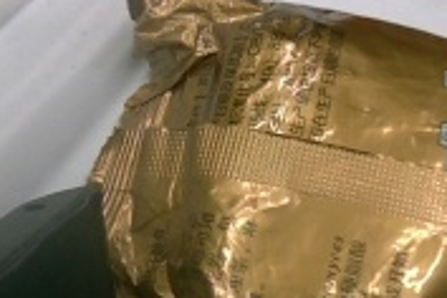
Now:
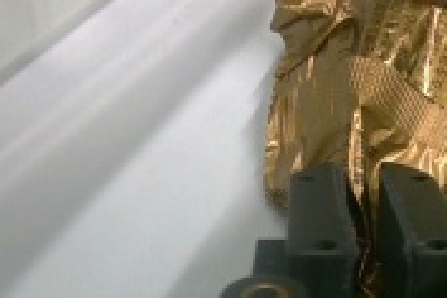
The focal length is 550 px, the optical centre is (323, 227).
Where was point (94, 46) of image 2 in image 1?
out of view
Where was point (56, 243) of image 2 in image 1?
out of view
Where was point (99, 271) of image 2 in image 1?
out of view
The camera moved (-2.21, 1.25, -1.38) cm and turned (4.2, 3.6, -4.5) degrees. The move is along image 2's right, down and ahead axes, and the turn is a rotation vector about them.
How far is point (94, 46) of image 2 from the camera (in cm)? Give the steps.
Same point in image 1: out of view, so can't triangulate
Estimated depth ≈ 12.9 cm
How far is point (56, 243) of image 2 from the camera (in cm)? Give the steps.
Same point in image 1: out of view, so can't triangulate
Estimated depth ≈ 10.5 cm
